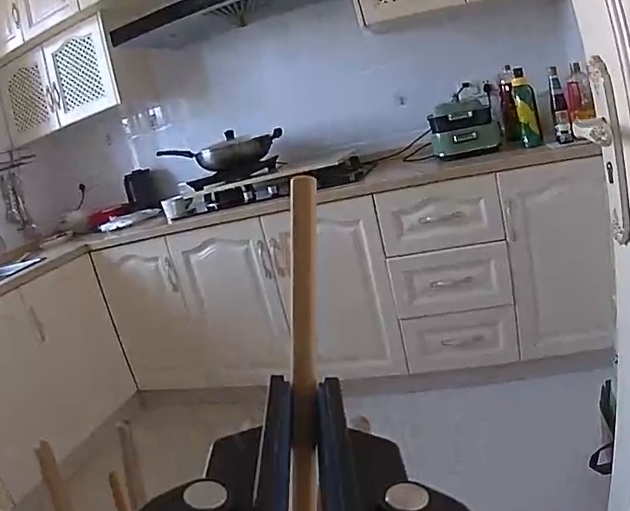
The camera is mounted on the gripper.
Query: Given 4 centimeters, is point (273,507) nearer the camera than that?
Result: Nope
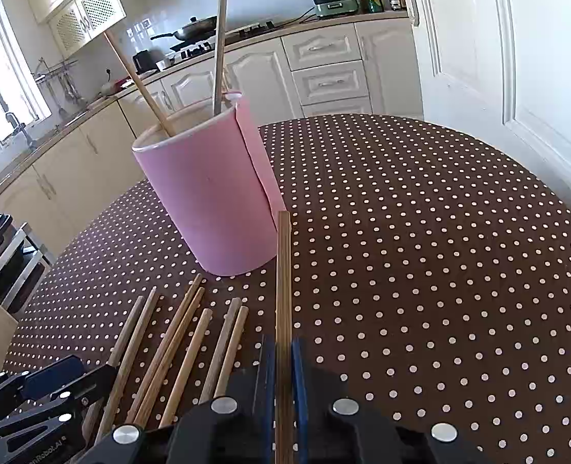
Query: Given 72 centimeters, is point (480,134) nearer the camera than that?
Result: Yep
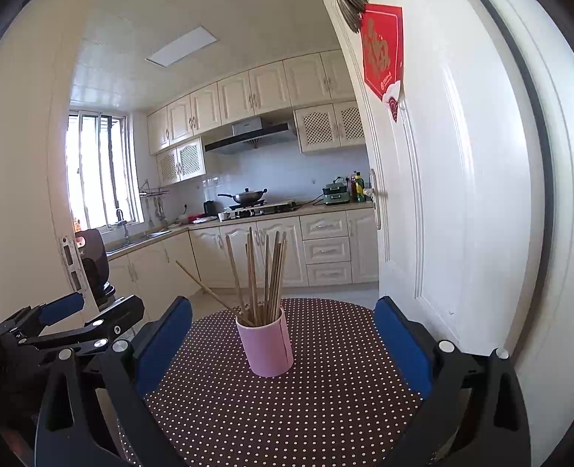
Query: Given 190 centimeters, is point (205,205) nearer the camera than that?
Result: Nope
